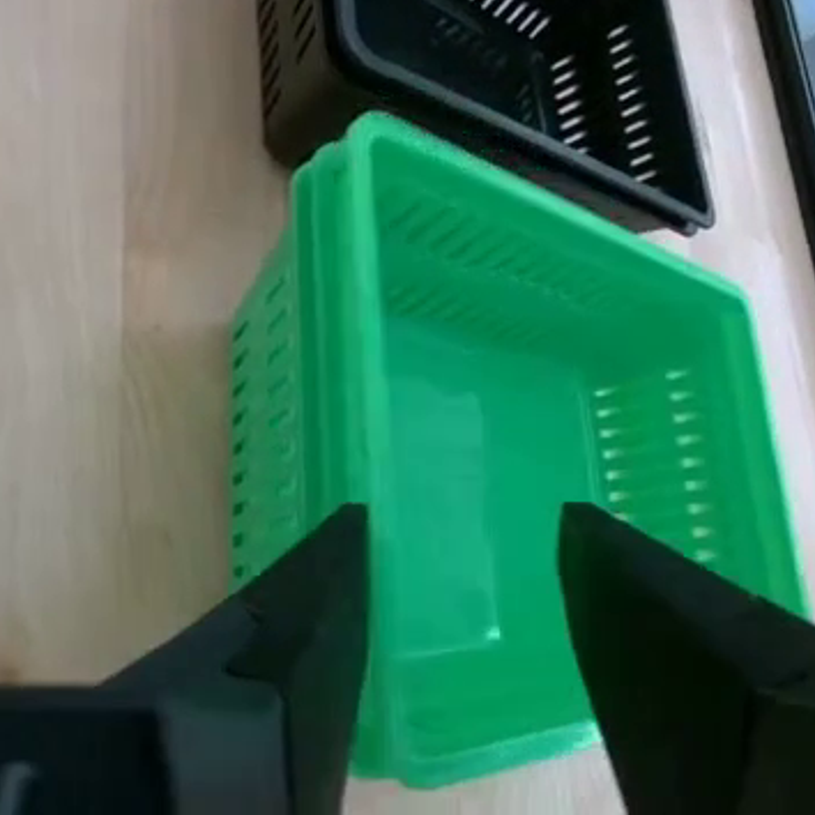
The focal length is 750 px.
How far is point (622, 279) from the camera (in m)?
0.19
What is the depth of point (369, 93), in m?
0.17
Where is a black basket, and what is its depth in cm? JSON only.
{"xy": [530, 70], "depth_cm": 28.7}
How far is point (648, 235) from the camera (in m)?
0.33
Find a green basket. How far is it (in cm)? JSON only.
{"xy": [493, 364], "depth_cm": 22.4}
